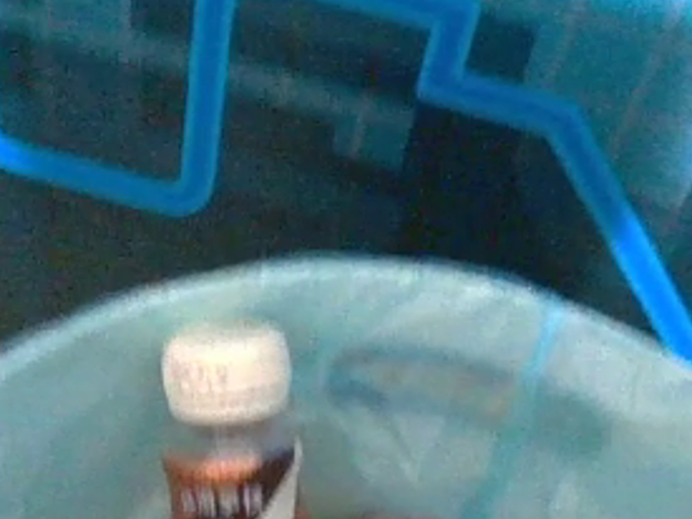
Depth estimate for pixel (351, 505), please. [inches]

Around 12.6 in.

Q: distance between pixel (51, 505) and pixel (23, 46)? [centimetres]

29.1 cm

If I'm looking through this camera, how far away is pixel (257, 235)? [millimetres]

It's about 516 mm away.

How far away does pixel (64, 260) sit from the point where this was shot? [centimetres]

55.4 cm or so.

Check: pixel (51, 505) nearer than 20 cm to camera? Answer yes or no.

No

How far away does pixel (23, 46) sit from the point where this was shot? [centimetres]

Depth: 47.8 cm.

